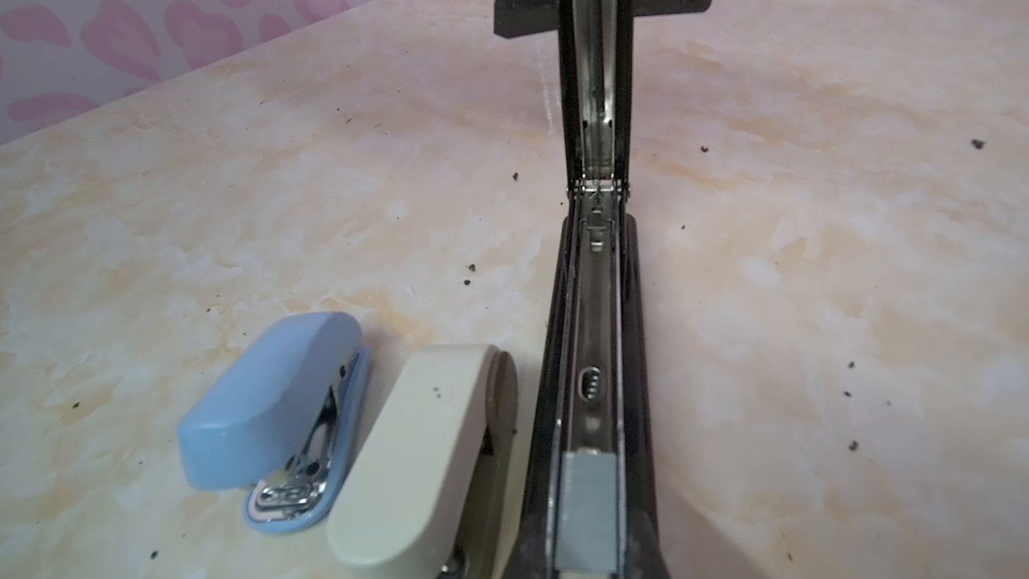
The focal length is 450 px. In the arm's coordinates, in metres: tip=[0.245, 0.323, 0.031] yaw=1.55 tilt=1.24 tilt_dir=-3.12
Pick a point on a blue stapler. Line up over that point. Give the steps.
Blue stapler: at (267, 432)
Spot straight below the gripper: (574, 539)
Offset right in the picture ~ -0.078 m
Offset up in the picture ~ 0.024 m
Picture right, in the arm's axes = (cos(yaw), sin(yaw)) = (cos(1.55), sin(1.55)) = (0.021, 1.000)
Picture up, in the arm's axes = (-sin(yaw), cos(yaw)) = (-1.000, 0.021)
Move = offset right * picture right + offset up * picture up = -0.078 * (0.021, 1.000) + 0.024 * (-1.000, 0.021) = (-0.026, -0.077) m
New position = tip + move = (0.245, 0.323) + (-0.026, -0.077) = (0.219, 0.246) m
Distance to move = sqrt((-0.026)**2 + (-0.077)**2) = 0.081 m
Lined up before moving (within 0.02 m)? 0.081 >= 0.02, so no
